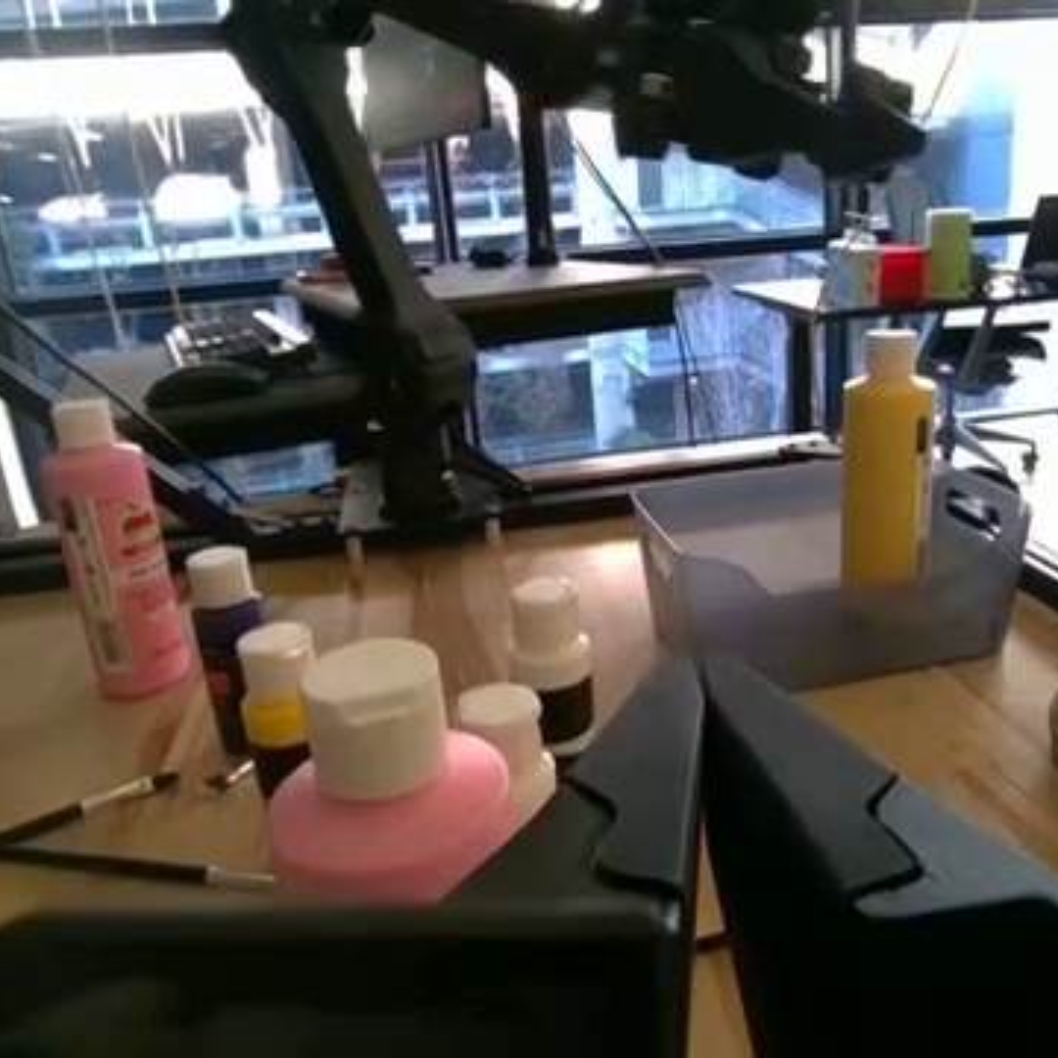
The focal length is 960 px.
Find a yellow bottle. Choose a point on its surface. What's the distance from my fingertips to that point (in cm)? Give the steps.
Where the fingertips would meet: pixel (718, 697), depth ≈ 10.9 cm
Yellow bottle: pixel (886, 395), depth ≈ 48.6 cm
Ahead = object depth − fingertip depth = 48.6 − 10.9 = 37.7 cm
Right of the fingertips ≈ 12.2 cm
Down from the fingertips ≈ -8.9 cm
Straight-line distance = √(ahead² + right² + down²) = √(37.7² + 12.2² + (-8.9)²) = 40.6 cm
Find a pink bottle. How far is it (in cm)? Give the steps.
Position in the image: (95, 480)
Edge pixels: (76, 399), (149, 690)
Apparent size = √((149 − 76)² + (690 − 399)²) = 300 px
Physical size ≈ 16.4 cm
Depth = focal length × physical size ÷ apparent size = 960 × 16.4 ÷ 300 = 52.5 cm
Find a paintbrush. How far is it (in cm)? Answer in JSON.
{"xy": [154, 783], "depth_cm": 44.7}
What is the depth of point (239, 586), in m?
0.453
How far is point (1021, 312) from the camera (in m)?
3.402
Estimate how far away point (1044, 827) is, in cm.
38.0
